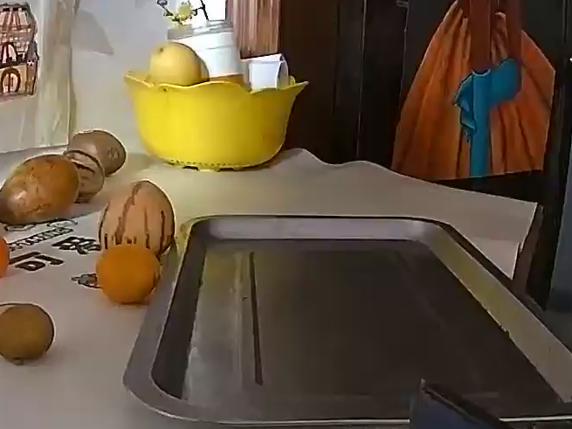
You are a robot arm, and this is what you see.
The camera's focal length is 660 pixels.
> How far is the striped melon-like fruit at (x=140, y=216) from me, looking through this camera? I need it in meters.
About 0.418 m
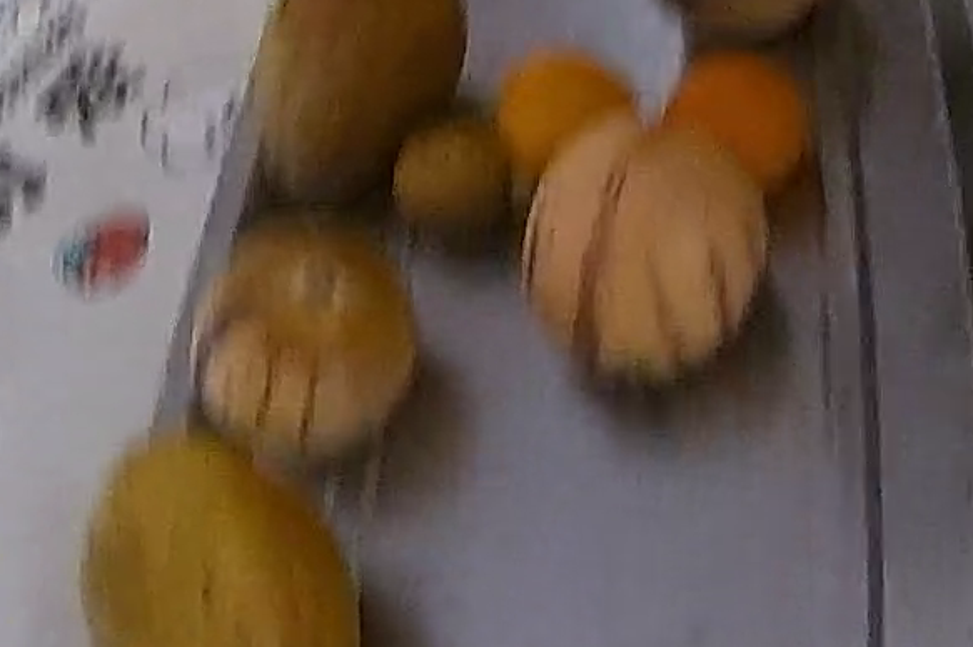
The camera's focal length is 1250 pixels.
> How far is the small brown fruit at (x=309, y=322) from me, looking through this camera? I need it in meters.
About 0.259 m
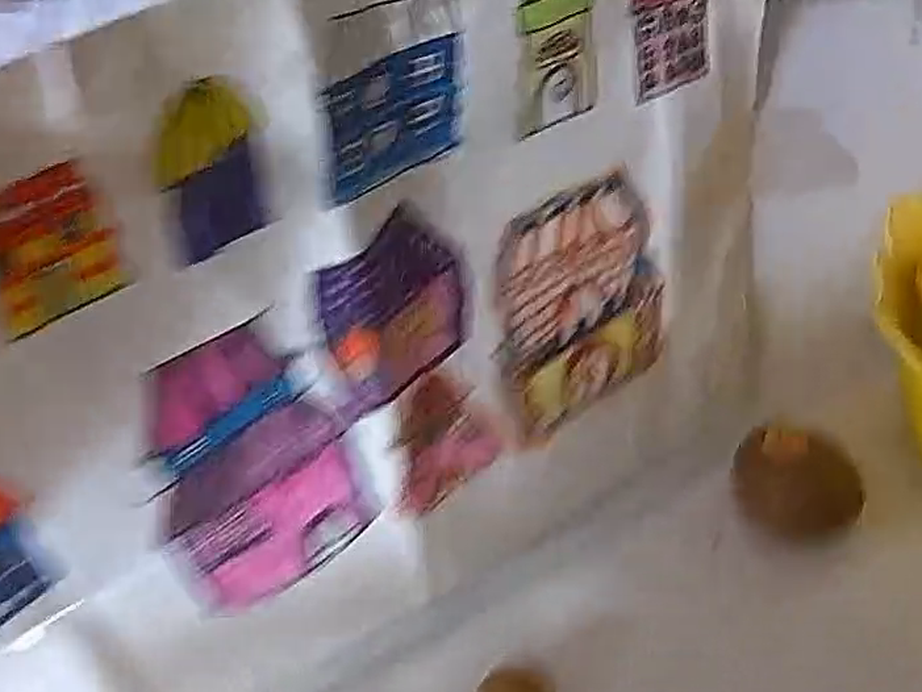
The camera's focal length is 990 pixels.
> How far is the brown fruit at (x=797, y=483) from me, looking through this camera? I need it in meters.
About 0.432 m
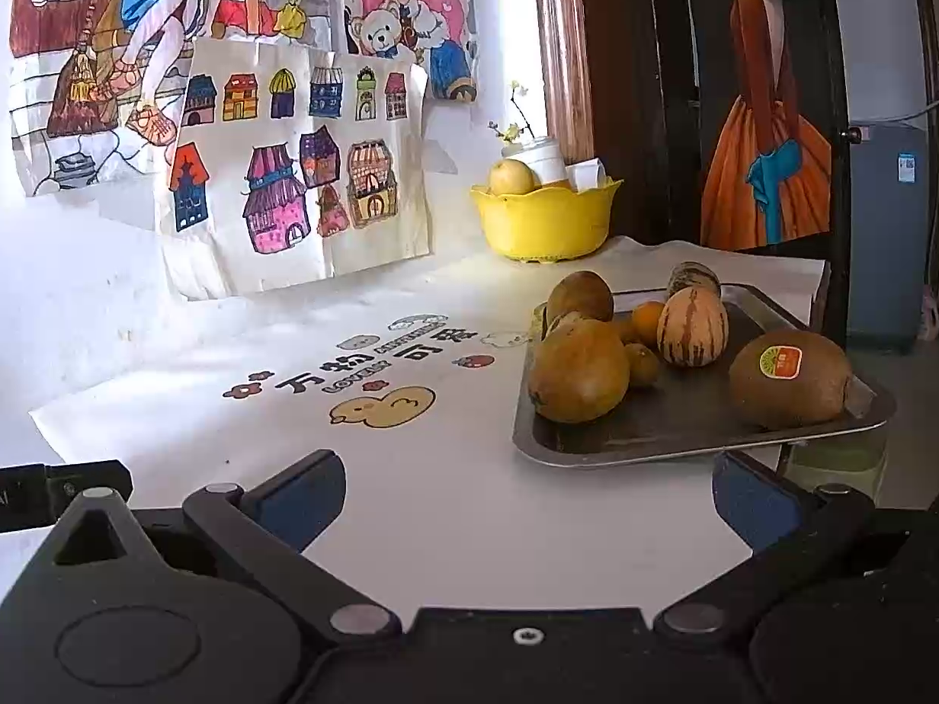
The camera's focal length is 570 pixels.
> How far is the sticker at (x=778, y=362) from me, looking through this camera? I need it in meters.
About 0.258 m
